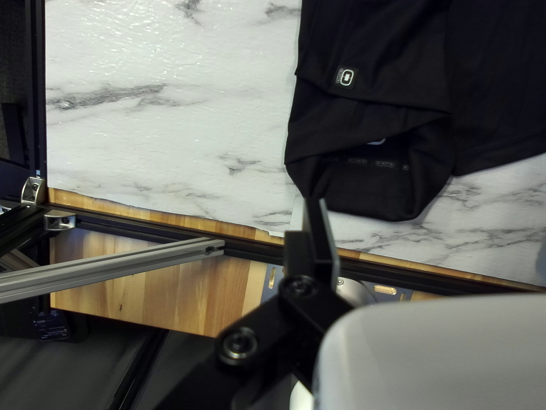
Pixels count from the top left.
Operator: Say which is more distant from the camera: the spot at pixel x=18, y=62 or the spot at pixel x=83, y=169.
A: the spot at pixel x=18, y=62 B: the spot at pixel x=83, y=169
Robot: A
Operator: How far does the spot at pixel x=457, y=294 sit from the collar at pixel x=377, y=185?
A: 11.8 centimetres B: 17.4 centimetres
Robot: B
Operator: Tell me how far into the scene the collar at pixel x=377, y=185 sits, measured from the camera.
A: 46.7 centimetres B: 27.2 centimetres
Robot: A
